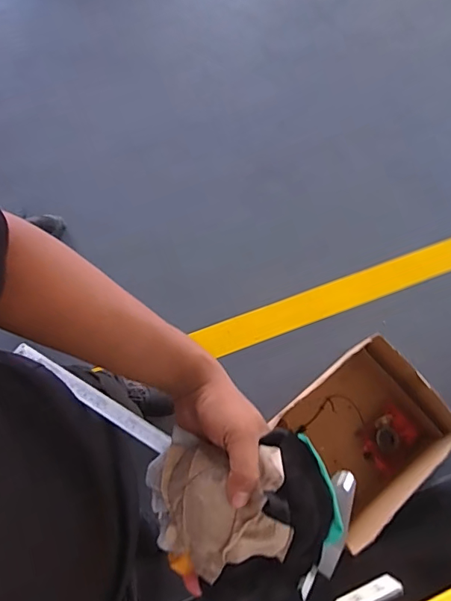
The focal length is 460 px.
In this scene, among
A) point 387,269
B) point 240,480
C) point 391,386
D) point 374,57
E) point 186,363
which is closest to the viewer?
point 240,480

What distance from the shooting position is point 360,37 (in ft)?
6.024

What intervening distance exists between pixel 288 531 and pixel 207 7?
2105 mm

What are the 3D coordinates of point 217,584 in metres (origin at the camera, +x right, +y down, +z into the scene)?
(-0.007, 0.238, 0.387)

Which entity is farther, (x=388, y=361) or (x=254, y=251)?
(x=254, y=251)

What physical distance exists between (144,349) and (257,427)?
12.0 cm

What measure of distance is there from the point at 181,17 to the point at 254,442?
80.67 inches

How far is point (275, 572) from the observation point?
38.5 cm

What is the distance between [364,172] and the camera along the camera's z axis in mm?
1808

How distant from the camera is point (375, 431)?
4.653ft

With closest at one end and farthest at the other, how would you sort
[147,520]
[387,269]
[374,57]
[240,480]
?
[240,480] < [147,520] < [387,269] < [374,57]

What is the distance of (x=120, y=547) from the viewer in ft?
1.495

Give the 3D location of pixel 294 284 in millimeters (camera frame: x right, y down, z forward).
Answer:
(290, -70, 1913)

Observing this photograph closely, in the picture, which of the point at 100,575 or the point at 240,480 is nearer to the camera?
the point at 240,480

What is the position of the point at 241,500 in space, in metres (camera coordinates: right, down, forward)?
(0.013, 0.163, 0.375)

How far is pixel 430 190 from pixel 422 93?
0.486 meters

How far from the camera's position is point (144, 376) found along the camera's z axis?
41.8 cm

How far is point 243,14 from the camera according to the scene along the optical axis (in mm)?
1886

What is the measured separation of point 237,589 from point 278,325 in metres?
1.164

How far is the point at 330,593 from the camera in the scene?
3.024 ft

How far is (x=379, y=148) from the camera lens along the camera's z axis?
1.780 metres

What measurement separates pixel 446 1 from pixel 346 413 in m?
1.847
